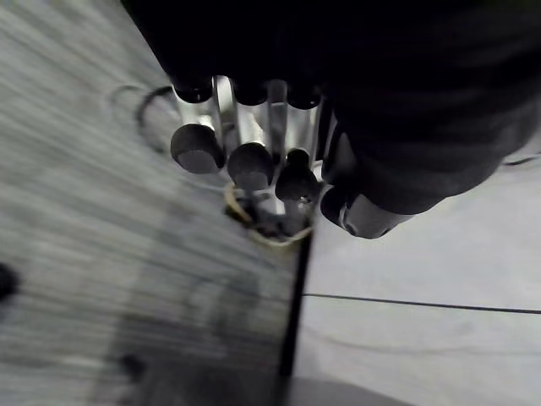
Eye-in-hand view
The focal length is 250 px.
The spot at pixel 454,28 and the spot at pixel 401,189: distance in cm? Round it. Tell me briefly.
4 cm or so.
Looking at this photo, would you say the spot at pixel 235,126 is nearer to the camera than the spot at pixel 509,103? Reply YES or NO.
NO
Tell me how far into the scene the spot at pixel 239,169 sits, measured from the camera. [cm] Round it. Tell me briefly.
11 cm.
